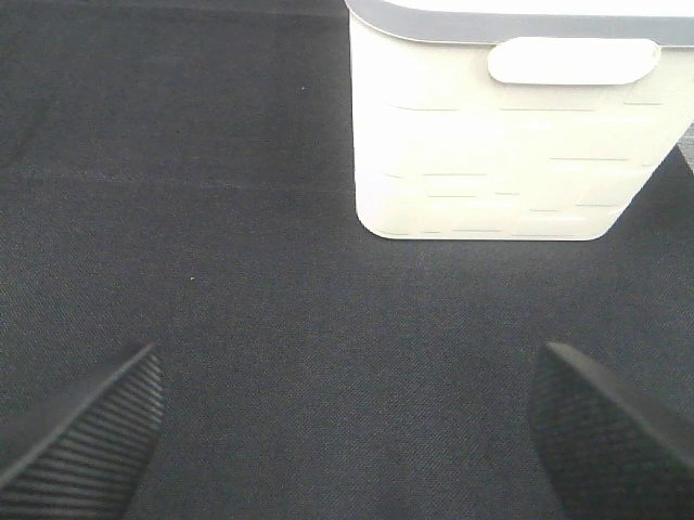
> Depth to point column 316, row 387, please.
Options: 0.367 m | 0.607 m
0.367 m
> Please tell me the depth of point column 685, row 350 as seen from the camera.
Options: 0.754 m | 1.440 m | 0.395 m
0.395 m
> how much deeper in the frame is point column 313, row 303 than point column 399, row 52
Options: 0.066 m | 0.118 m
0.118 m
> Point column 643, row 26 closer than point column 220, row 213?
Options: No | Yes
Yes
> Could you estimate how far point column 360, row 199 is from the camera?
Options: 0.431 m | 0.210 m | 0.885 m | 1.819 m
0.431 m
